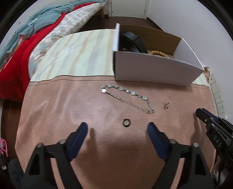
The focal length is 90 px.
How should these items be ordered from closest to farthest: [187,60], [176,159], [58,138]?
1. [176,159]
2. [58,138]
3. [187,60]

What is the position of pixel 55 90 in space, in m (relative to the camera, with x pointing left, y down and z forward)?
(0.131, -0.017, 0.155)

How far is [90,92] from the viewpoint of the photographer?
15.6cm

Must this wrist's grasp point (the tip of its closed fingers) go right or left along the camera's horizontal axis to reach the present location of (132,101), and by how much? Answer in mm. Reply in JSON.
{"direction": "right", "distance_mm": 26}

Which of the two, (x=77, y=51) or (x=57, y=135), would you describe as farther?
(x=77, y=51)

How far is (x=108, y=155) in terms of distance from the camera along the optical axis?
11.6 centimetres

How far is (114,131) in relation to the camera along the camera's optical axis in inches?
5.18

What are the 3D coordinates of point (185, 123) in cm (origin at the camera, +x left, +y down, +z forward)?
(-13.6, 5.0, 13.5)

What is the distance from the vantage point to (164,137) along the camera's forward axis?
3.00 inches

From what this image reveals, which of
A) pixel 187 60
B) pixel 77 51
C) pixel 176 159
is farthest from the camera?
pixel 77 51

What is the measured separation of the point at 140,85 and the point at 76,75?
0.438 ft

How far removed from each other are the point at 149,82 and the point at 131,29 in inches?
5.23

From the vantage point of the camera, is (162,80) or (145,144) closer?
(145,144)

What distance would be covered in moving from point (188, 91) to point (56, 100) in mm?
290

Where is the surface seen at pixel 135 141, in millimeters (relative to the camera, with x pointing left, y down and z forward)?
(-28, 67, 126)

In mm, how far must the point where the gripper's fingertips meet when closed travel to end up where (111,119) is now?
13

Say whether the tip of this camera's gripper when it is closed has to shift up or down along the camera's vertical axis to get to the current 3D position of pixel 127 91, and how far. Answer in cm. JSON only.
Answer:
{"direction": "up", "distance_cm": 4.8}

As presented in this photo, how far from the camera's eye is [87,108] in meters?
0.14

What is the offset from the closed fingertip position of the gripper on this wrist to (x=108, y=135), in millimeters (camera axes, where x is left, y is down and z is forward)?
(12, 22, -2)

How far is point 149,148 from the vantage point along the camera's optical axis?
120 millimetres

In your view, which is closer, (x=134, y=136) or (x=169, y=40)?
(x=134, y=136)

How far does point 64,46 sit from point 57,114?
227 millimetres

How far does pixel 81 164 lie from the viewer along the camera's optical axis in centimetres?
10.7

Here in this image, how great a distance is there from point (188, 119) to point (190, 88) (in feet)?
0.28

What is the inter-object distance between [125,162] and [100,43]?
0.28 metres

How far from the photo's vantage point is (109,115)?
0.463ft

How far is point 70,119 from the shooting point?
0.14m
